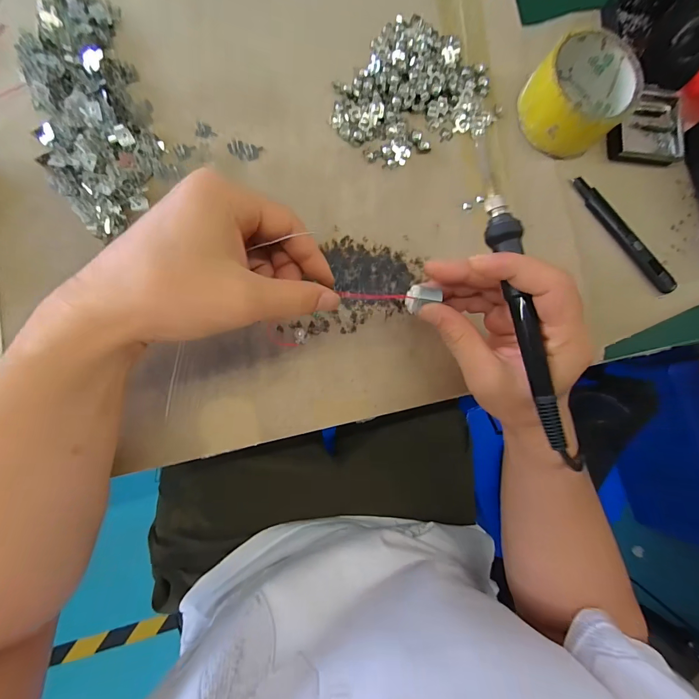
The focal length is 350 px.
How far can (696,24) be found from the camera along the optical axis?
0.29m

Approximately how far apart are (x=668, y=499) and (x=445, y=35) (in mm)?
1355

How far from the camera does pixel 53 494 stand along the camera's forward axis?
22.3cm

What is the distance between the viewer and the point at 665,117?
0.34 m

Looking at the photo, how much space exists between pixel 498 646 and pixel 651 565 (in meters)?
1.39

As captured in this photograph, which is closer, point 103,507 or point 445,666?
point 445,666

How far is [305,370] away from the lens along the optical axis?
291 mm

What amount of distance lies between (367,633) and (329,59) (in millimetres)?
465

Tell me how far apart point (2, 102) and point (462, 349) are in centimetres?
37.9

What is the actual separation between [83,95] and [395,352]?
0.30m

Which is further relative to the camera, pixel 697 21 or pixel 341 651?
pixel 697 21

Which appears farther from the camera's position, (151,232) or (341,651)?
(341,651)

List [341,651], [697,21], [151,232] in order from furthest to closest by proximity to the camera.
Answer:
[697,21]
[341,651]
[151,232]

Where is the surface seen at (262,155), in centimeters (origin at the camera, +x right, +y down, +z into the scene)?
(-7.2, -16.0, 29.3)

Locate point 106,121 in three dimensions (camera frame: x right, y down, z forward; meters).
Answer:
(-0.181, -0.169, 0.263)

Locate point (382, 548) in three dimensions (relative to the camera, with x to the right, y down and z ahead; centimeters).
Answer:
(3.2, 19.4, 34.4)

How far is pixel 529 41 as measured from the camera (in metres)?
0.33

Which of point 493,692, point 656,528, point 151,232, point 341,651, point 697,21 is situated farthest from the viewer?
point 656,528

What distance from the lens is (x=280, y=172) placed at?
0.29 m

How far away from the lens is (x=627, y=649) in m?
0.25

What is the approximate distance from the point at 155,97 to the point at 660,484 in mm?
1465

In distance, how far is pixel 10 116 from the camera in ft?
0.86

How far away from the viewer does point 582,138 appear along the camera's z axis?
0.31 metres
